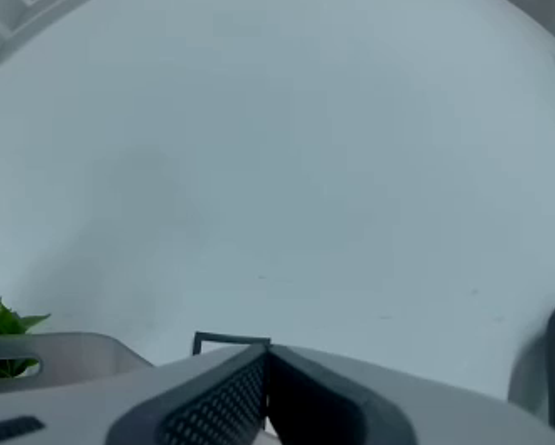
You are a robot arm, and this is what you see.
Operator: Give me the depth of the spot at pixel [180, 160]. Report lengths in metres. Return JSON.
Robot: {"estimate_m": 0.462}
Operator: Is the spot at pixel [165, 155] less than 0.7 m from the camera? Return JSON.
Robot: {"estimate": true}
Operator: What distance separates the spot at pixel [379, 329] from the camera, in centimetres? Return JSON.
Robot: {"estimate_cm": 45.7}
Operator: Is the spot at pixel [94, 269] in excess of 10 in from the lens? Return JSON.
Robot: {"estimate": true}
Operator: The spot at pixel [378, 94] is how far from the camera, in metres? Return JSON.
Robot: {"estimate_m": 0.534}
